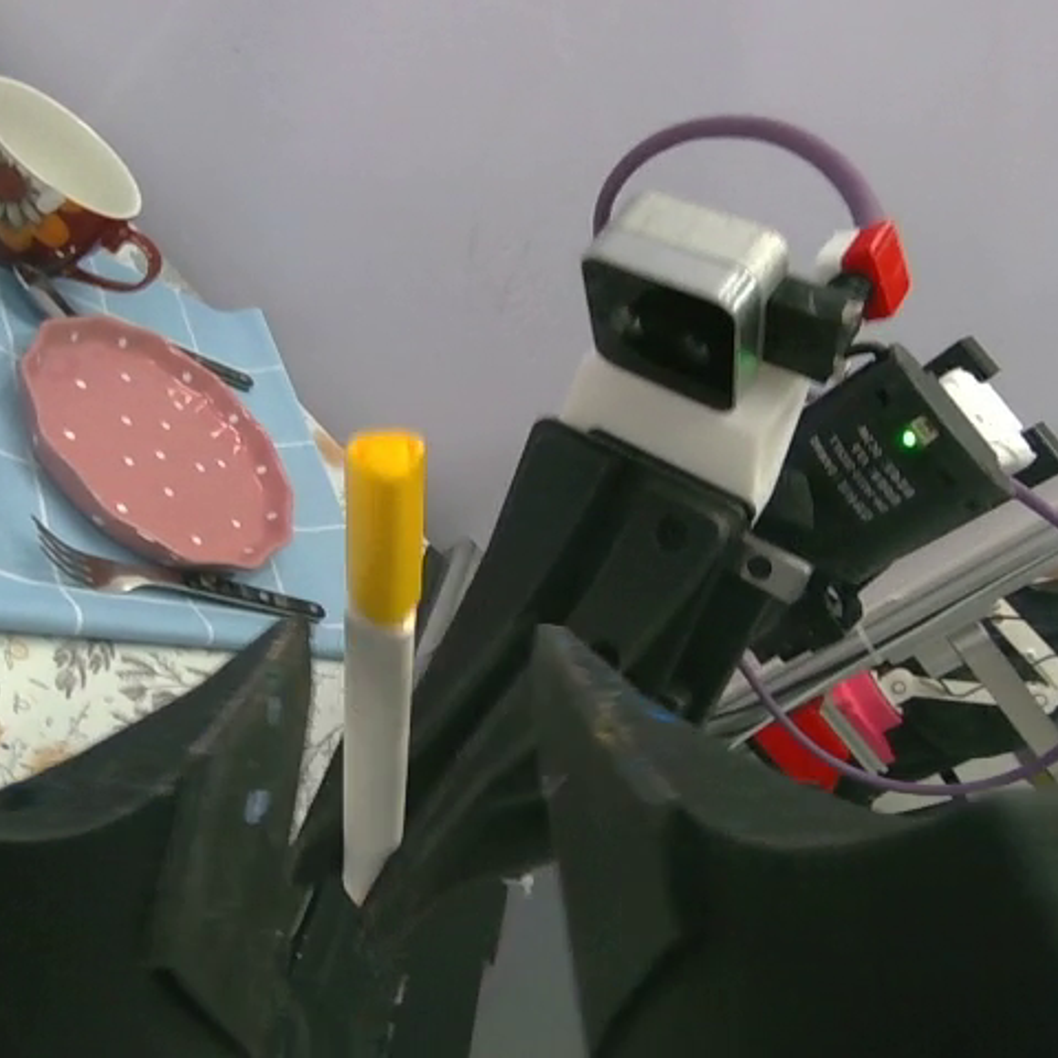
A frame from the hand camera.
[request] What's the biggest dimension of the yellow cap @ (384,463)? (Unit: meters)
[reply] approximately 0.032 meters
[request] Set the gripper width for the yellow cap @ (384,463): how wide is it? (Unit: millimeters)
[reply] approximately 12 millimeters
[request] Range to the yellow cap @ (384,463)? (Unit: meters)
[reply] approximately 0.129 meters
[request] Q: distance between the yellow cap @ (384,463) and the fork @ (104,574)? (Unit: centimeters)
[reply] approximately 36.7 centimeters
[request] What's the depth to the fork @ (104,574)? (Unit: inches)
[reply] approximately 17.9 inches
